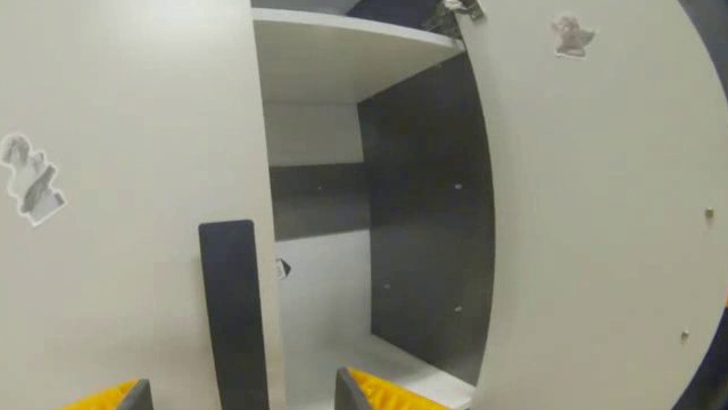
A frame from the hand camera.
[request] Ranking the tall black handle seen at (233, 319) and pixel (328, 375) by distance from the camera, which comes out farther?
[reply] pixel (328, 375)
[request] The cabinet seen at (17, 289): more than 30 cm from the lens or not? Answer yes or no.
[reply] no
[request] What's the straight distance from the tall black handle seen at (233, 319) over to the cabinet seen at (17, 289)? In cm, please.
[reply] 13.6 cm
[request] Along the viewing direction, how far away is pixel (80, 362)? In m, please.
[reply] 0.151 m
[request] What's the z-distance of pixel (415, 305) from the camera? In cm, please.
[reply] 50.6 cm
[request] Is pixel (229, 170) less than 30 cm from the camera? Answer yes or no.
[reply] yes
